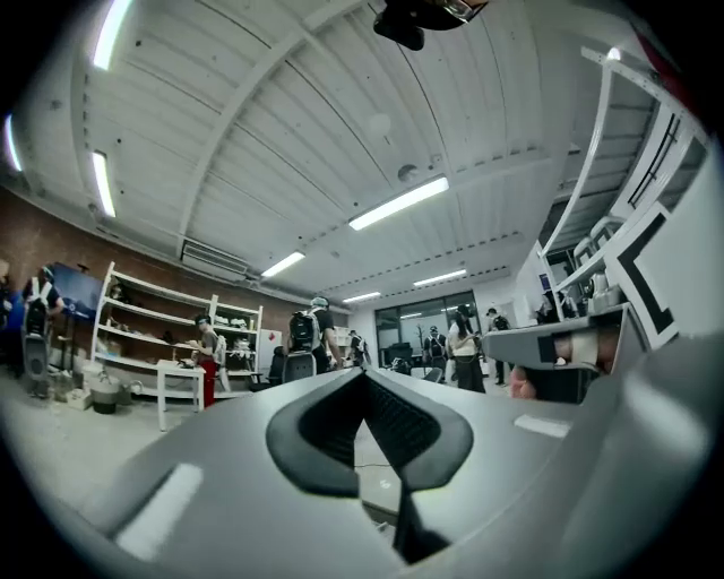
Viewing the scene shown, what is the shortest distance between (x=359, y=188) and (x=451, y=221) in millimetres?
1608

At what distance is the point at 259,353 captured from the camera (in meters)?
3.21

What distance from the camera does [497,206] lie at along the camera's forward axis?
2090 millimetres

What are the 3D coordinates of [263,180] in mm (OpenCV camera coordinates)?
(-1163, -1260, 1691)

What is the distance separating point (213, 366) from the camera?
1.82 m

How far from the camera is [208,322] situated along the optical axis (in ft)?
6.53

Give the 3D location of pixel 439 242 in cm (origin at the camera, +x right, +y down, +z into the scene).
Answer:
(153.2, -82.8, 307.1)

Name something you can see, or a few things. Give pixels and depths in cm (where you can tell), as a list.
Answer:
- panelled ceiling (283,136): 125.7 cm
- brick wall (51,244)

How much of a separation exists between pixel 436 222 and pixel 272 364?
13.066ft

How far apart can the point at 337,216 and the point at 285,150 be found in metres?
1.15

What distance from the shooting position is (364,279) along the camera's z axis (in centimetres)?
461.1

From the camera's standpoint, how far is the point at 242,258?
326.7 cm

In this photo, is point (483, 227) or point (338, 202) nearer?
point (338, 202)

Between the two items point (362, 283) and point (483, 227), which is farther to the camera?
point (362, 283)

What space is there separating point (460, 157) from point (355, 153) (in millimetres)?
1173

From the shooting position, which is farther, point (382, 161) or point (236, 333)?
point (236, 333)

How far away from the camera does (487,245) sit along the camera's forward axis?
3044mm

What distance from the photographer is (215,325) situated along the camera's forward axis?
8.526 ft
